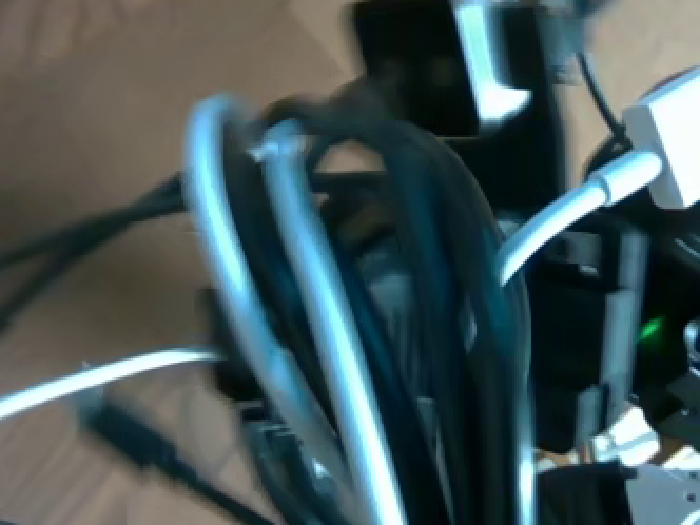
> The surface at (x=176, y=283): how much farther than the surface at (x=462, y=306)?
386 mm.
> quick check: the surface at (x=555, y=500) or the surface at (x=51, y=464) closer to cam?
The surface at (x=51, y=464).
> From the camera's point of view, which is nearer: the surface at (x=625, y=262) or the surface at (x=648, y=57)?
The surface at (x=625, y=262).
> the camera and the surface at (x=623, y=256) less than 300 mm apart? True or false?
True.
> I need the actual distance from the surface at (x=176, y=283) to the surface at (x=555, y=500), not the on-screen one.
275 mm.
> Measure the straight-line distance from the surface at (x=625, y=262) to the surface at (x=648, y=57).
698 mm.
